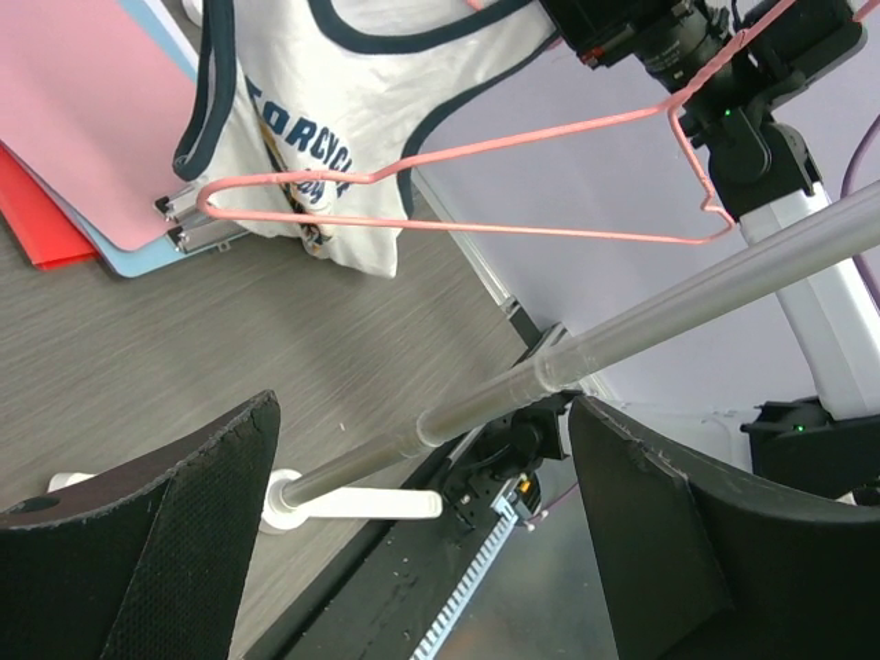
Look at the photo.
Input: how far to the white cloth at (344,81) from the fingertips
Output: 14.5 inches
